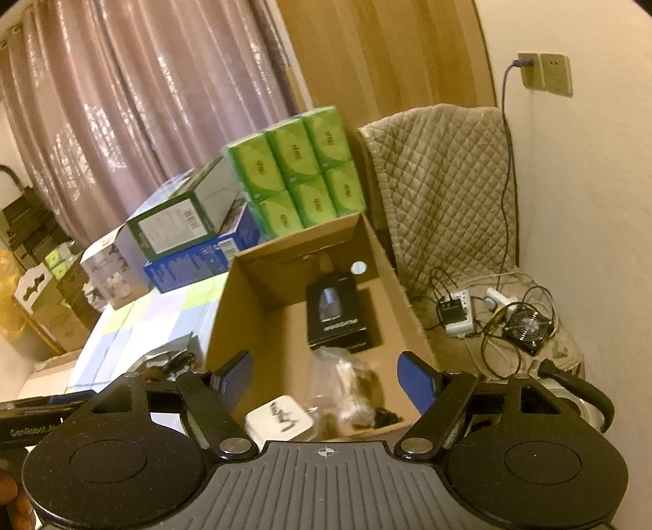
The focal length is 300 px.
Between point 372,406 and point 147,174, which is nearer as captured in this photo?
point 372,406

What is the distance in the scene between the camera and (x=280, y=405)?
0.983ft

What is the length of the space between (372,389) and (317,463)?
0.33m

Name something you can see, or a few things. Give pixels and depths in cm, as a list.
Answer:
- white plug adapter (281,422): 28.5 cm

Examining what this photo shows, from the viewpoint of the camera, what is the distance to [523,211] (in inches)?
29.98

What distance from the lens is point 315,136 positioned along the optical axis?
0.62 meters

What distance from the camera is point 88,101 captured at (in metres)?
1.19

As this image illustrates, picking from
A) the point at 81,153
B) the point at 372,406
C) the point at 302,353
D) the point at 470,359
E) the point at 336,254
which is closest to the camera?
the point at 372,406

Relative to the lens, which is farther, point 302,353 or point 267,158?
point 267,158

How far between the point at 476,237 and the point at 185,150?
1.47 m

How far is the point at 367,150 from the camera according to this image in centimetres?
70.0

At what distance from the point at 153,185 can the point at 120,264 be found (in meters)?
1.08

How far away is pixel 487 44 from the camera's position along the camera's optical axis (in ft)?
1.94

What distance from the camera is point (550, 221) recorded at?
64.2 cm

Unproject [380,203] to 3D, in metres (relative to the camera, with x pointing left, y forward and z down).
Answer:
(-0.141, 0.783, -0.160)

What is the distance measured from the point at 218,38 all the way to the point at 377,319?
1542mm

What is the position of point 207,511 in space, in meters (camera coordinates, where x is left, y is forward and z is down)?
(0.019, 0.036, 0.039)

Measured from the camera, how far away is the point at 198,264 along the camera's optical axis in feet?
2.26
